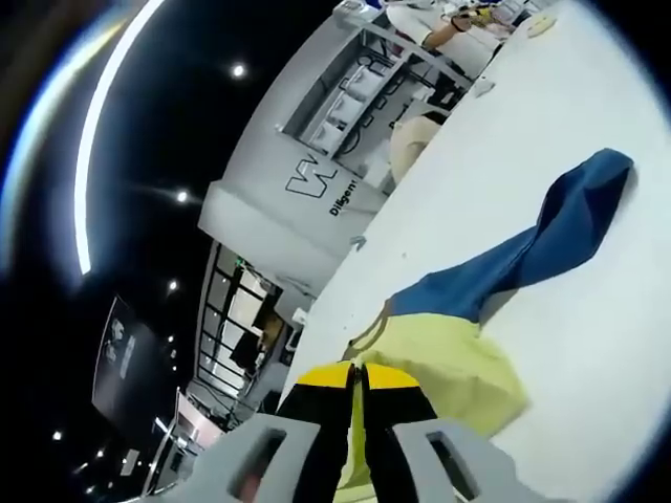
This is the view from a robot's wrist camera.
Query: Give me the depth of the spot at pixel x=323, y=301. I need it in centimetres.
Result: 103.2 centimetres
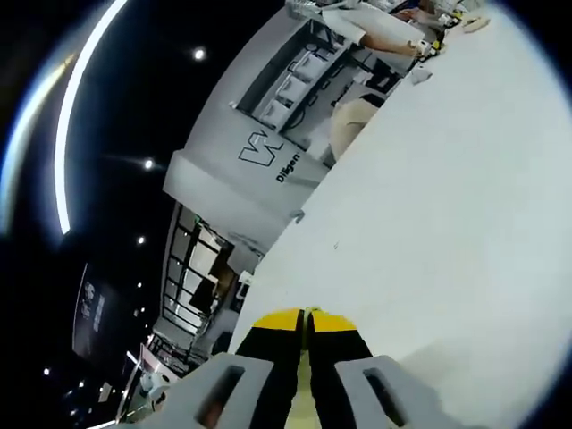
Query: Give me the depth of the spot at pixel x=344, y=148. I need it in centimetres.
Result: 117.9 centimetres
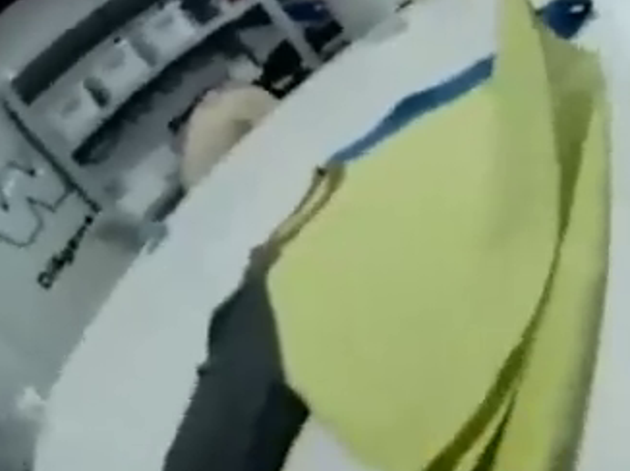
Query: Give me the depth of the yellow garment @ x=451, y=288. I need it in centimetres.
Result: 20.4 centimetres
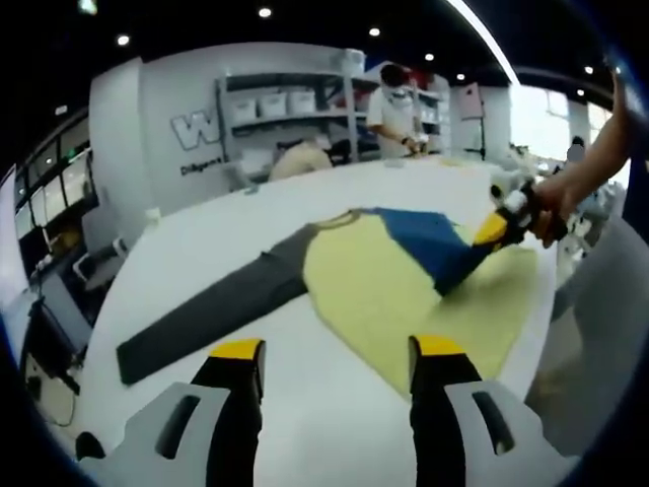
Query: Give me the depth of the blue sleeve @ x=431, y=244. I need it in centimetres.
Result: 33.2 centimetres
